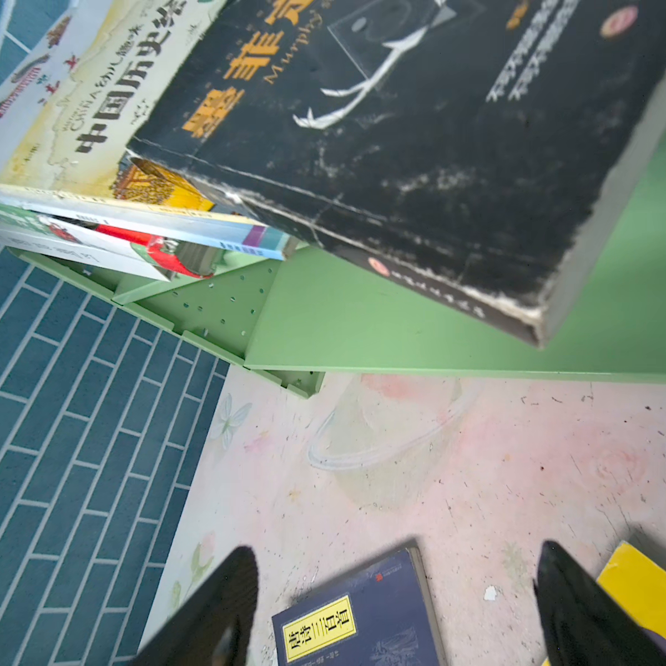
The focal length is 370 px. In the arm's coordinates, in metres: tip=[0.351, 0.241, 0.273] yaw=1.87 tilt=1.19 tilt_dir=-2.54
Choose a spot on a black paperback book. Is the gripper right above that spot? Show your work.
Black paperback book: at (424, 191)
Spot straight below the gripper: (610, 605)
Offset right in the image ≈ 0.041 m (measured parallel to the ground, though from here the point appears left of the landing spot)
Offset up in the image ≈ 0.067 m
Image right, in the arm's axes = (cos(yaw), sin(yaw)) = (cos(1.87), sin(1.87)) = (-0.295, 0.956)
Image up, in the arm's axes = (-sin(yaw), cos(yaw)) = (-0.956, -0.295)
Move = offset right · image right + offset up · image up = 0.041 · (-0.295, 0.956) + 0.067 · (-0.956, -0.295) = (-0.076, 0.019) m
Target = tip + move = (0.351, 0.241) + (-0.076, 0.019) = (0.275, 0.260) m
Distance to move = √((-0.076)² + 0.019²) = 0.078 m
Lined up (within 0.02 m)? 0.078 ≥ 0.02, so no
